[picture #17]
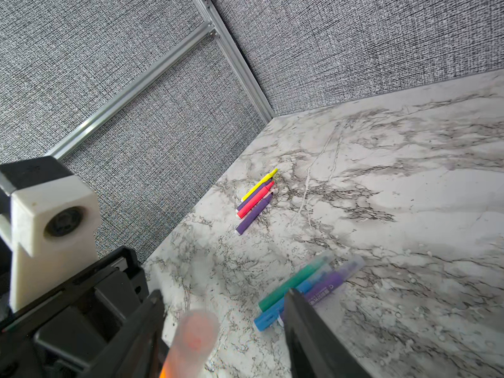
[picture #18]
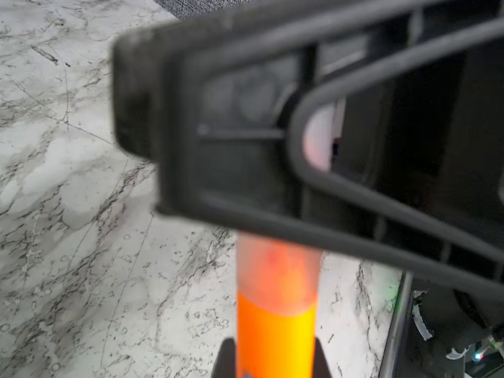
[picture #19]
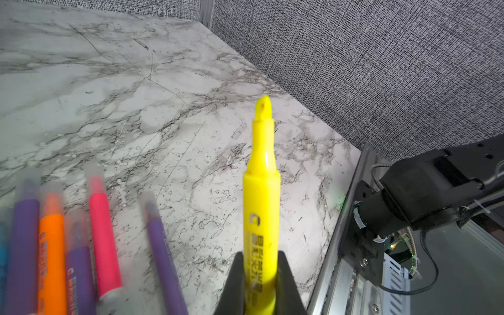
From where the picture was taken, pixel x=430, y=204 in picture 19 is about 219 millimetres away.
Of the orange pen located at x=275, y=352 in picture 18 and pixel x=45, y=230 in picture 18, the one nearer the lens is the orange pen located at x=275, y=352 in picture 18.
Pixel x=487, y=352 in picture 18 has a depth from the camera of 374 millimetres.
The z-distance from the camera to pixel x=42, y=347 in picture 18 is 246 millimetres.
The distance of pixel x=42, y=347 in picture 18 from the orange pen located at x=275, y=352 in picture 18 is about 256 millimetres.
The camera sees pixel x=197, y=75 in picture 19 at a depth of 419 millimetres.
